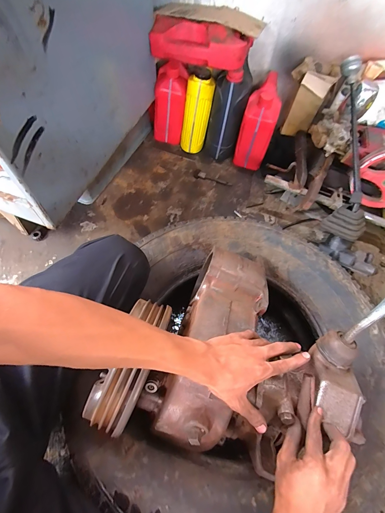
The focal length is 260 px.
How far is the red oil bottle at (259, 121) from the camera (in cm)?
96.8
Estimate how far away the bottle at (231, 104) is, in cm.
97.7
